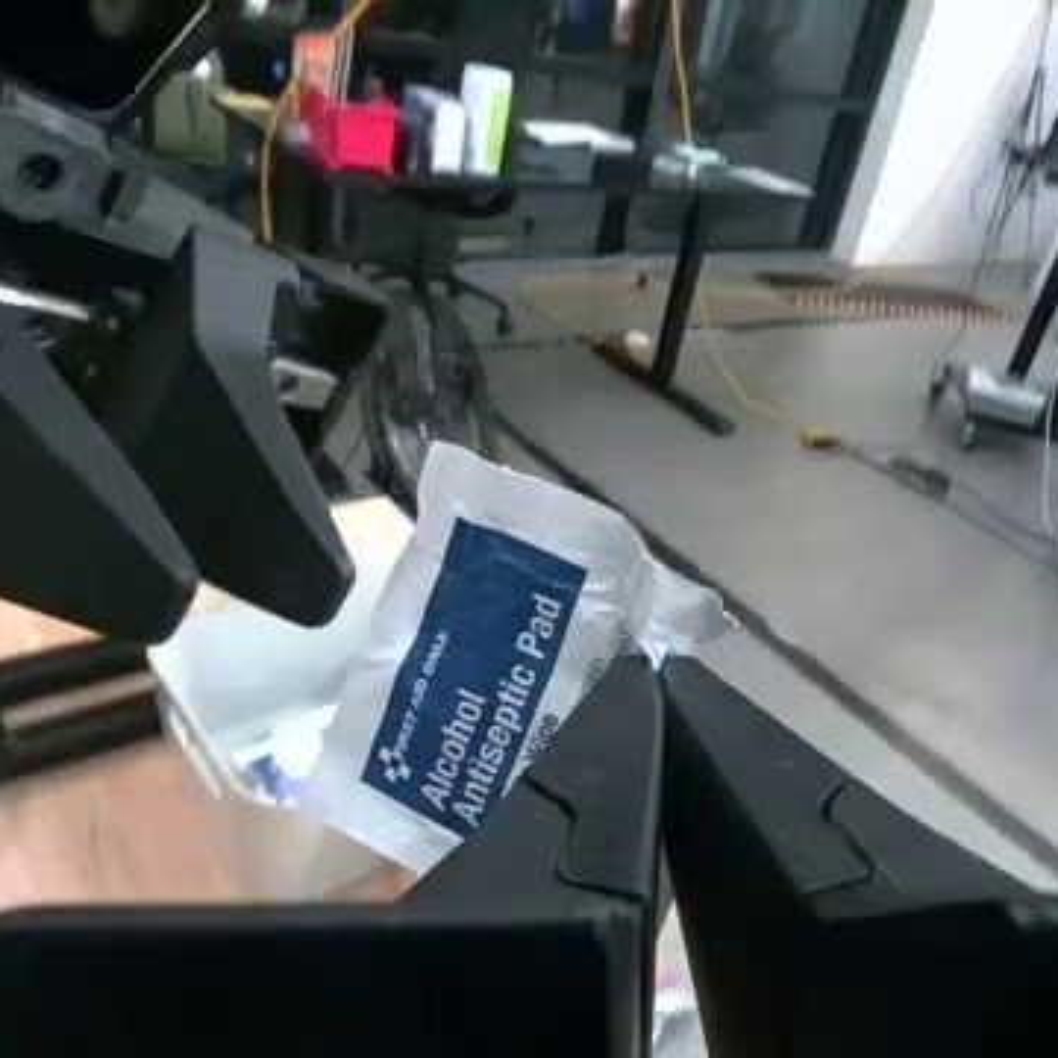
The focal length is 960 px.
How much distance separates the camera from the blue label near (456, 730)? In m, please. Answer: 0.118 m
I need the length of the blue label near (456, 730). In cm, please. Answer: 3.6 cm
